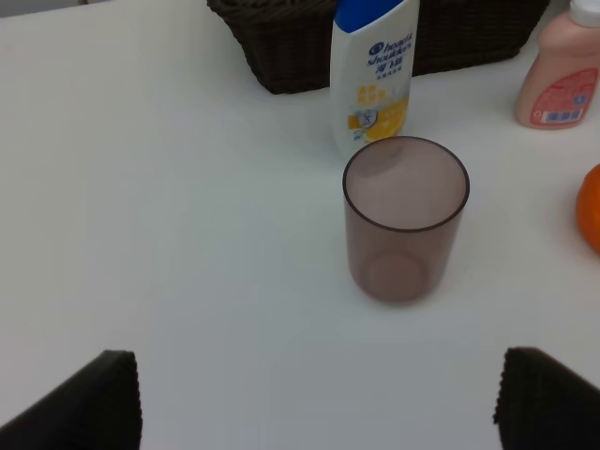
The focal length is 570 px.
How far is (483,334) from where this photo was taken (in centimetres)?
37.3

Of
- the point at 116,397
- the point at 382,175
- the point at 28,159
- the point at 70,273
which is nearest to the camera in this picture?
the point at 116,397

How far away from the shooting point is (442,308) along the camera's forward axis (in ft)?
1.265

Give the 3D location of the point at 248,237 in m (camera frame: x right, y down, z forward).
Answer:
(-0.038, 0.012, 0.427)

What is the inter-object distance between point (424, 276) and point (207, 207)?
18.2 centimetres

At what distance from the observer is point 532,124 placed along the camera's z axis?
47.4 cm

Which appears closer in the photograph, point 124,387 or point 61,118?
point 124,387

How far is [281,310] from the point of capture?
0.390m

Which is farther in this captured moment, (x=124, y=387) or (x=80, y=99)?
(x=80, y=99)

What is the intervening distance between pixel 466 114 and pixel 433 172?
16.8 centimetres

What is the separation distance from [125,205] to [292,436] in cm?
22.2

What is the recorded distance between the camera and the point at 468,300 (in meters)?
0.388

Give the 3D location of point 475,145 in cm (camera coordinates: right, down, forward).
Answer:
(14.5, -6.3, 47.0)

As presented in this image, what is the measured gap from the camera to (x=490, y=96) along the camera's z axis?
0.502m

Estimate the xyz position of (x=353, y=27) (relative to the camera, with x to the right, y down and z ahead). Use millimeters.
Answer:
(33, -118, 348)

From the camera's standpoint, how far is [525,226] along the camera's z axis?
0.421 metres

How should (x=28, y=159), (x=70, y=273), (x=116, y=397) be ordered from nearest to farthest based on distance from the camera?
(x=116, y=397) < (x=70, y=273) < (x=28, y=159)

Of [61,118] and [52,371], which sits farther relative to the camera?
[61,118]

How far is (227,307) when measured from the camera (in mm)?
394

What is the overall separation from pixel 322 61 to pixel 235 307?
0.730 ft

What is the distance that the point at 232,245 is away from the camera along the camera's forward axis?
1.392 ft

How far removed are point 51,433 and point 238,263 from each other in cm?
33.3

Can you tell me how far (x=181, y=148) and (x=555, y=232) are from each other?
0.301m
